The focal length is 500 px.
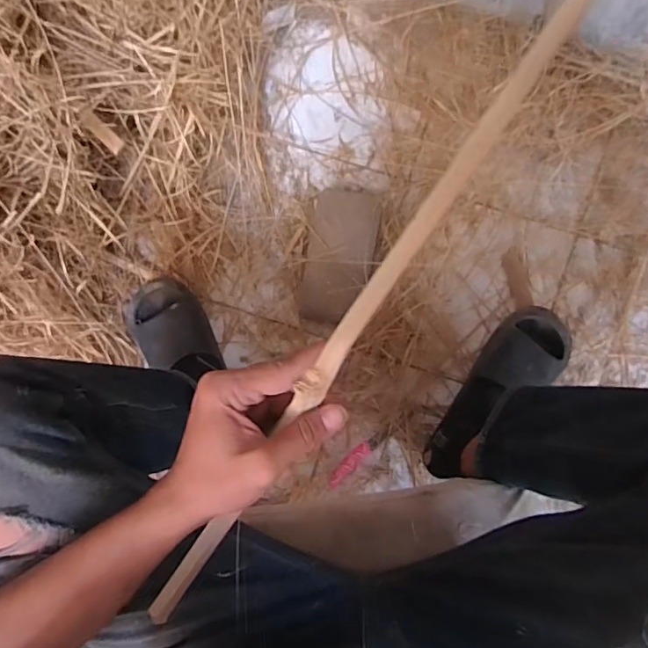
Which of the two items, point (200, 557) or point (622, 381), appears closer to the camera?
point (200, 557)

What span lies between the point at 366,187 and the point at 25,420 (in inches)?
25.67

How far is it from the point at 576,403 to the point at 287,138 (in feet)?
2.05

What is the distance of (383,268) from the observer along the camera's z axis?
0.32m

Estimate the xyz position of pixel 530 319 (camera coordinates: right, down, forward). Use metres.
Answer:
(0.323, -0.006, 0.785)

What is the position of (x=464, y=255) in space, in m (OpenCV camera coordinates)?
(0.237, -0.115, 0.852)

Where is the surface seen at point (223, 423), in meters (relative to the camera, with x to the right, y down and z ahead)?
(-0.063, 0.063, 0.309)

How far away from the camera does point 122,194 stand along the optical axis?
0.83 metres

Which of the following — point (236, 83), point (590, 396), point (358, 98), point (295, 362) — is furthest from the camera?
point (358, 98)

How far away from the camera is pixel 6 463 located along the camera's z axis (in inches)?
14.16

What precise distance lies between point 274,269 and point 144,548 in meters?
0.59

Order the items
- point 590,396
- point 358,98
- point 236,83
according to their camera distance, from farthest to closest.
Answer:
point 358,98 → point 236,83 → point 590,396

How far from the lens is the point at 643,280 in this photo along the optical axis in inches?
32.49

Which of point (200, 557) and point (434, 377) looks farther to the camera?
point (434, 377)

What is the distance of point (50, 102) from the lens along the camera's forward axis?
0.66 metres

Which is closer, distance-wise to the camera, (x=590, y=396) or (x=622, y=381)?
(x=590, y=396)

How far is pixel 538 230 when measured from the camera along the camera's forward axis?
851 millimetres

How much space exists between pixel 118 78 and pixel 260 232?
0.30 meters

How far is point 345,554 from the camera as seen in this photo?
610 millimetres

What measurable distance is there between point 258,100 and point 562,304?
61.6 centimetres

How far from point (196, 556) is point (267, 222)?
61.7 cm

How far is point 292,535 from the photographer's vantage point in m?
0.61

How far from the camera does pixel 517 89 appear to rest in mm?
293
